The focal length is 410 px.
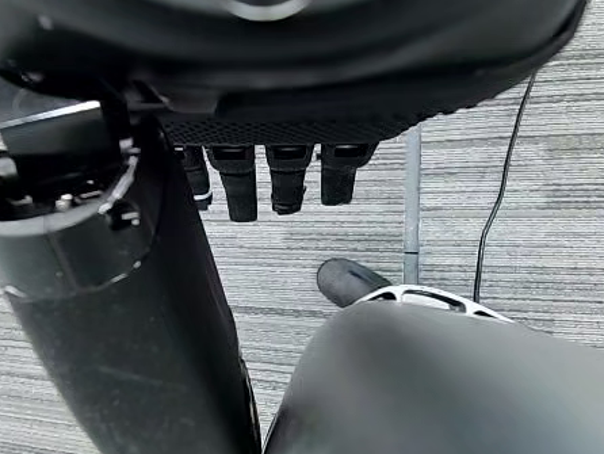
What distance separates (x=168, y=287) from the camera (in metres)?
0.06

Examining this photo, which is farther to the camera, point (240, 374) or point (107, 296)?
point (240, 374)

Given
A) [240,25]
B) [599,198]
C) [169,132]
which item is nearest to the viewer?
[240,25]

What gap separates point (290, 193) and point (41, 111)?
0.387ft

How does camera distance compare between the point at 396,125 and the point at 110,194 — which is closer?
the point at 110,194

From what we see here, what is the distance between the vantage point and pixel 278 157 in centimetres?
13.1

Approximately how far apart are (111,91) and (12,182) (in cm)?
2.1

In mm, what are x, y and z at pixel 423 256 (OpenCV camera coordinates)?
(168, 43, 613)

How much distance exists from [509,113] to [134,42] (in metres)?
0.65

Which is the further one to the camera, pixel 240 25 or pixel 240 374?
pixel 240 374

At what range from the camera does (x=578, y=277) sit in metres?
0.59

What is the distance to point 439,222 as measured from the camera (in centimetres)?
61.5

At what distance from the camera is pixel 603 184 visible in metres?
0.60

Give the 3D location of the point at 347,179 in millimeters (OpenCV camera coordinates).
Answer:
(17, -18, 161)

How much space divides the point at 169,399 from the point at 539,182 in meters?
0.64

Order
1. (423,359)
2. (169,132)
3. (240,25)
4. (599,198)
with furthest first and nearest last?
(599,198)
(423,359)
(169,132)
(240,25)

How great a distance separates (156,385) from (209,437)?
0.059ft

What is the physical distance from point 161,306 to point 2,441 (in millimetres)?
859

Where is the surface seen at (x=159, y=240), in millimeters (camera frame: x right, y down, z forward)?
(-22, 2, 60)

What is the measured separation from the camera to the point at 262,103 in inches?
2.68

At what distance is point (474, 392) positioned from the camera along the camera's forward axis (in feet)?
0.29

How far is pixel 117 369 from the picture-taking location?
6.5 cm

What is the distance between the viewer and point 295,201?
0.589 ft
